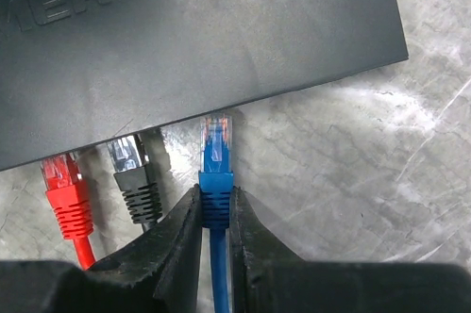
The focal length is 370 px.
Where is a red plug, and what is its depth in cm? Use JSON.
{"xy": [67, 193], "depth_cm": 14.4}
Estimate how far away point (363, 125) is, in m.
0.144
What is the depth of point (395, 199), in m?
0.147
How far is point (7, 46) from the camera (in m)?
0.130
